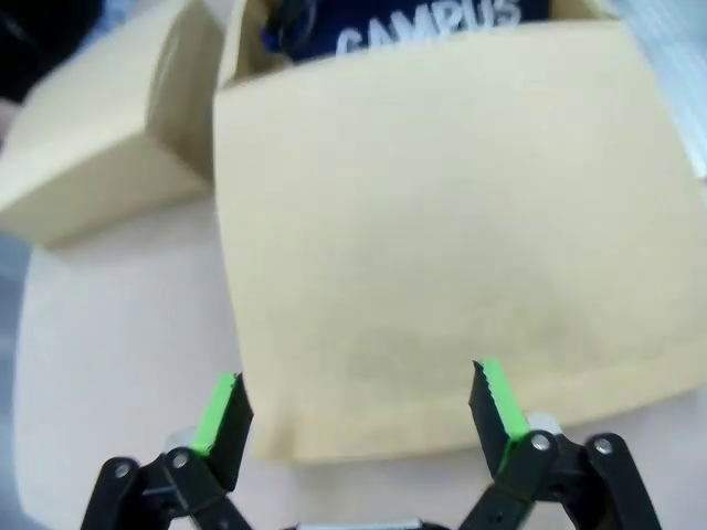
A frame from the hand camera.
ok so the spot at pixel (265, 18) and the box at (442, 254), which one is further away from the camera in this shot
Return JSON.
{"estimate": "spot at pixel (265, 18)"}

Distance of the spot at pixel (603, 218) from camera < 70 millimetres? Return JSON.
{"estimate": false}

Guess how far the spot at pixel (557, 145) is from the lens. In millimeters, please. Return JSON.
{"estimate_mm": 160}

For the spot at pixel (525, 403) and the spot at pixel (479, 52), whose distance to the camera is larger? Return JSON.
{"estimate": "spot at pixel (479, 52)"}

